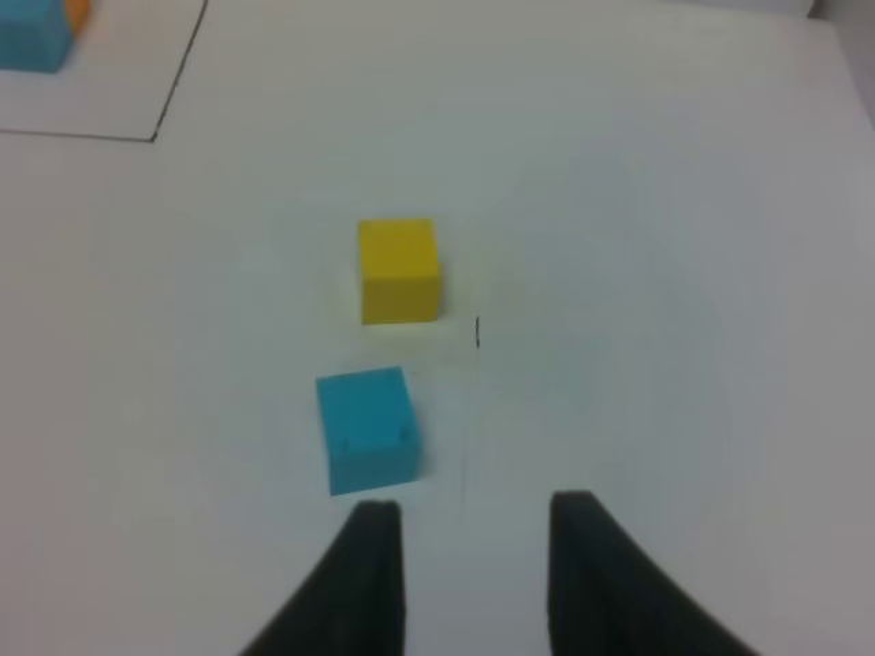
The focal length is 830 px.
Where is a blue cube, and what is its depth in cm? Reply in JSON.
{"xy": [367, 427], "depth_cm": 36.4}
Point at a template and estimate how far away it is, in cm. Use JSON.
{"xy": [34, 41], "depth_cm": 53.8}
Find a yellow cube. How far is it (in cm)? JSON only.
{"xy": [399, 271], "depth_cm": 42.0}
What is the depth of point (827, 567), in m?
0.383
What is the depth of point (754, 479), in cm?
40.9
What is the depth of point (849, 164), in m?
0.575
